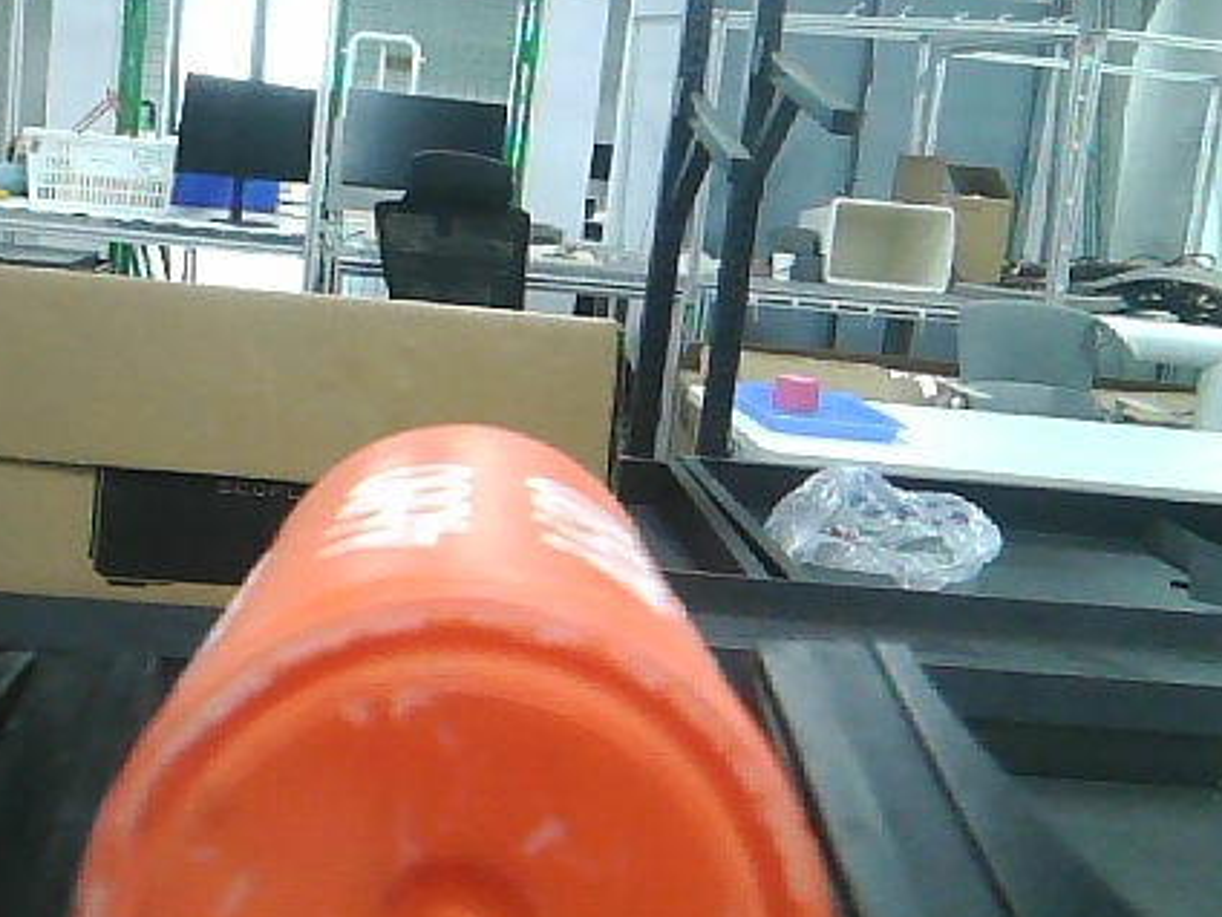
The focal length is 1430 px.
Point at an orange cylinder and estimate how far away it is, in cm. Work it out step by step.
Position in the image: (451, 829)
Edges: (131, 758), (773, 758)
Apparent span = 773 - 131 = 642 px
Real span ≈ 3.6 cm
Distance = focal length * real span / apparent span = 1430 * 3.6 / 642 = 8.0 cm
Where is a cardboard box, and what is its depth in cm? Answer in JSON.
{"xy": [131, 428], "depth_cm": 95.1}
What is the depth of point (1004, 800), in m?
0.089
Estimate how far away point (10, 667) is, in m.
0.104
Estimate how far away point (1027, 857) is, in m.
0.083
